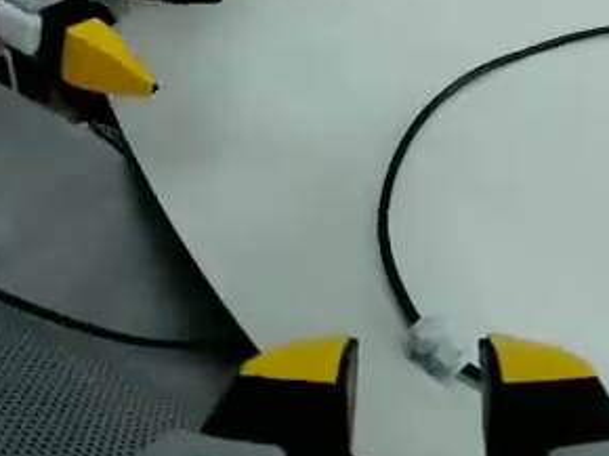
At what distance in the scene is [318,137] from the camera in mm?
321

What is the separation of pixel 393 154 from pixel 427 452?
190mm

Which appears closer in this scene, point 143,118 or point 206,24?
point 143,118

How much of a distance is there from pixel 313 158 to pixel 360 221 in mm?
65

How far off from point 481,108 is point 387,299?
154 millimetres

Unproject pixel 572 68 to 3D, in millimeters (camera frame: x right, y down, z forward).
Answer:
(201, -119, 277)

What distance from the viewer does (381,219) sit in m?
0.263

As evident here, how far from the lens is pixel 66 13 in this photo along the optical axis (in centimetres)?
16.7

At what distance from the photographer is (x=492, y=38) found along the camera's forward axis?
31.8 centimetres

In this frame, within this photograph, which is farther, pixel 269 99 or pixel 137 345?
pixel 269 99

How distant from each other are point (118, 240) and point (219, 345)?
5.02 inches

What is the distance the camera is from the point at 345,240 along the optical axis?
0.891ft

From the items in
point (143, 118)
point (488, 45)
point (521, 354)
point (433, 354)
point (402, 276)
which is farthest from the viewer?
point (143, 118)

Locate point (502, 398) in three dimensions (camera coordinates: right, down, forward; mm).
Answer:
(37, 36, 78)

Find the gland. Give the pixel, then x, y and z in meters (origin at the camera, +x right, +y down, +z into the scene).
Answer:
[435, 349], at (0.060, 0.061, 0.204)

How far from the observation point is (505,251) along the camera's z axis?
0.765ft

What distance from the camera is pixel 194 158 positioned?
0.353 metres

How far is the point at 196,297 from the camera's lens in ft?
0.977
